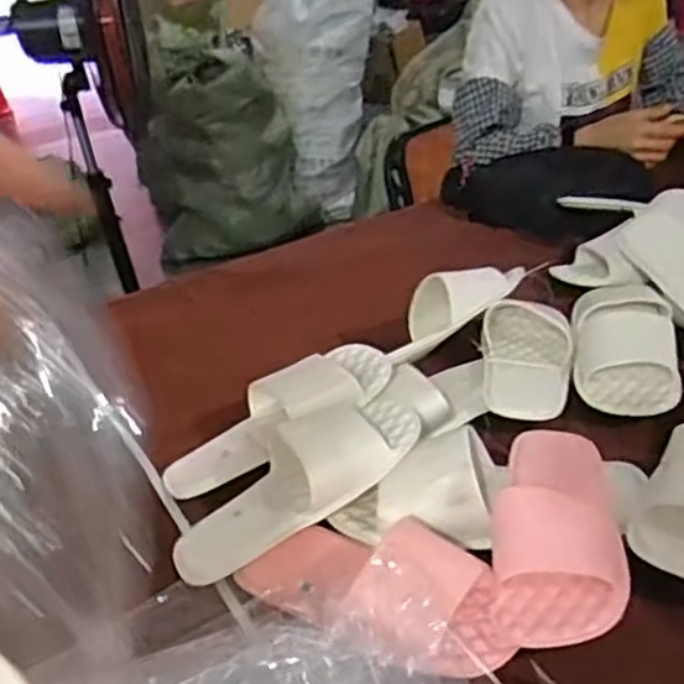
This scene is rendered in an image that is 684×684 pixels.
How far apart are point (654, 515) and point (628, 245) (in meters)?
0.43

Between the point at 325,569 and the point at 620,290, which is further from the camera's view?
the point at 620,290

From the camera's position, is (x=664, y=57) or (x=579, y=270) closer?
(x=579, y=270)

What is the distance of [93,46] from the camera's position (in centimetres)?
199.8

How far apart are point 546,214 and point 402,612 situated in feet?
2.42

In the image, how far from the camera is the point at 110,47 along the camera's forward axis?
203.7 cm

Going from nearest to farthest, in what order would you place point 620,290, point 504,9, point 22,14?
1. point 620,290
2. point 504,9
3. point 22,14

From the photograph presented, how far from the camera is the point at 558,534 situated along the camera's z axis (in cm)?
55.6

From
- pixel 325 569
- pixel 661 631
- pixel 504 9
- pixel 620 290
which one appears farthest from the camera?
pixel 504 9

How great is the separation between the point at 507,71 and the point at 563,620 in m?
1.05

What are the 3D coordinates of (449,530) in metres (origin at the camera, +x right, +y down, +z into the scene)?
(0.084, 0.148, 0.601)

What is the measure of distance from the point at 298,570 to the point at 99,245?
6.778 feet

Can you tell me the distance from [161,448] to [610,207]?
2.069ft

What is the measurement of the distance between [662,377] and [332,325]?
400 millimetres

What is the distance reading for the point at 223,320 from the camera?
37.82 inches

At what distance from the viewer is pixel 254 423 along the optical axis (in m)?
0.76

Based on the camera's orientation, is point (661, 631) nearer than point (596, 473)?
Yes

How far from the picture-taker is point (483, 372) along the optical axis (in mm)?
799

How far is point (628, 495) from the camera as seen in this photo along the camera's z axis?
2.080 feet

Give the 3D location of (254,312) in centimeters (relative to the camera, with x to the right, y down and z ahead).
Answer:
(-10.3, -3.0, 96.9)

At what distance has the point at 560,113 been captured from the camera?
1367 millimetres

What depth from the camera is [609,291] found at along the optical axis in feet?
2.99

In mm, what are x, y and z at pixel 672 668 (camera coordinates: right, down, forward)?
(229, 226, 509)
